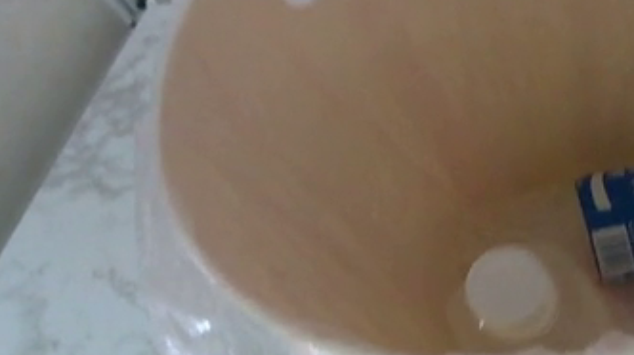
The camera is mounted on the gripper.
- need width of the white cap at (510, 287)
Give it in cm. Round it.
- 6 centimetres
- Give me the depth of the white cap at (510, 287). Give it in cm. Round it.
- 46 centimetres
